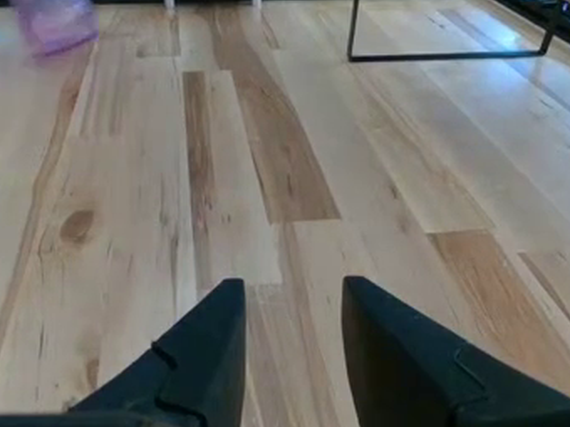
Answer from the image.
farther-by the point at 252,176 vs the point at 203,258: 0.067 meters
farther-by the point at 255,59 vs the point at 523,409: 0.465 meters
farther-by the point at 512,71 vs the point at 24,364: 0.298 meters
